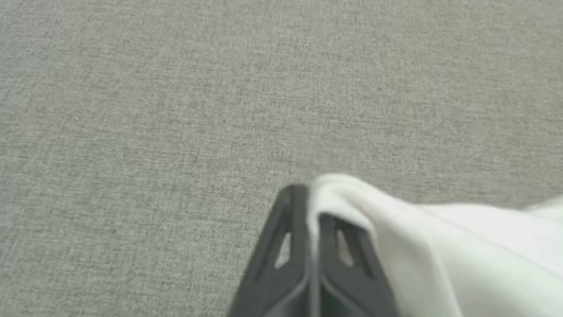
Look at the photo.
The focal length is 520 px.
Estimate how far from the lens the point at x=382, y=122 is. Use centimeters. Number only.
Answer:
21.3
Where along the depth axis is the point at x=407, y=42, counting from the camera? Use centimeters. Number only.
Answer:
25.2
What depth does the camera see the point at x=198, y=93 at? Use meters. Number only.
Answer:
0.219
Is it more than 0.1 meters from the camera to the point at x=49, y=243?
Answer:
yes
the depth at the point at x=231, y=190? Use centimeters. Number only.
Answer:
18.8
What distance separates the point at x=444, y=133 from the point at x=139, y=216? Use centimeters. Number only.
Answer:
12.5
